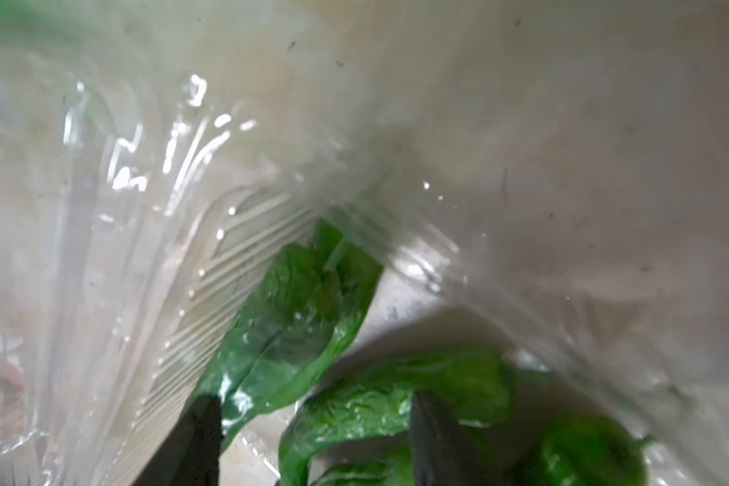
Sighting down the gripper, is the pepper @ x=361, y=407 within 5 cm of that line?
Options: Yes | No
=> Yes
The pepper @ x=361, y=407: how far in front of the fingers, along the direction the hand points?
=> 17 mm
